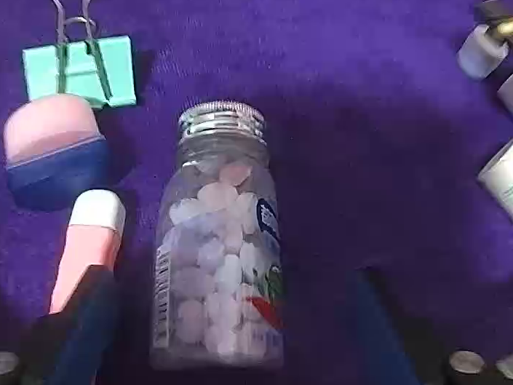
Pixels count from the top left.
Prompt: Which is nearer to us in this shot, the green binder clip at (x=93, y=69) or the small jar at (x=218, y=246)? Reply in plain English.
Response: It's the small jar.

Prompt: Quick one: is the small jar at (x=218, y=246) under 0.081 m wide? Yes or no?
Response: yes

